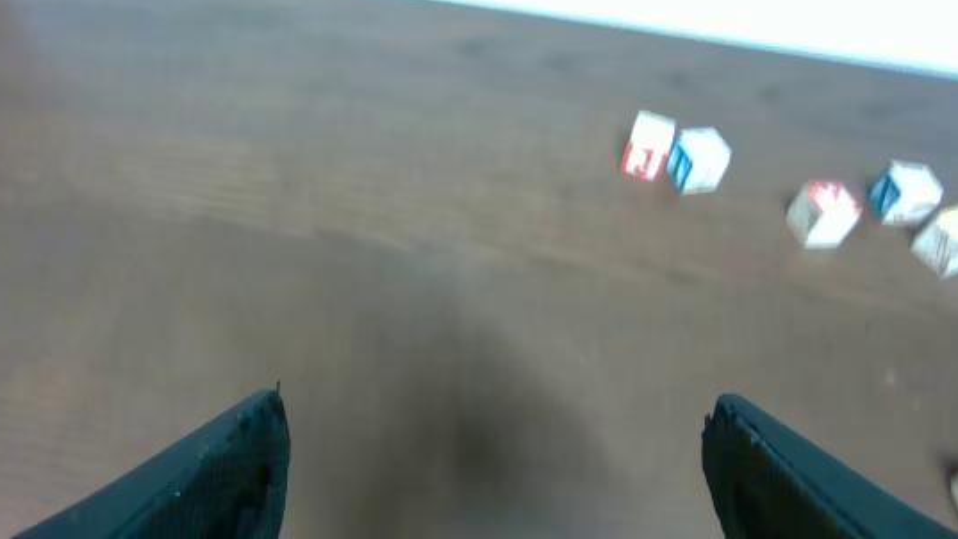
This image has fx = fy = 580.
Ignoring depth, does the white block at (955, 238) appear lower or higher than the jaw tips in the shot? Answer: Higher.
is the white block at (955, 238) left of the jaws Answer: No.
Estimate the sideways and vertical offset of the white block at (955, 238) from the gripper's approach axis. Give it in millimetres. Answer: Right 313 mm / down 113 mm.
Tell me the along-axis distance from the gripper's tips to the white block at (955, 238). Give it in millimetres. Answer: 277 mm.
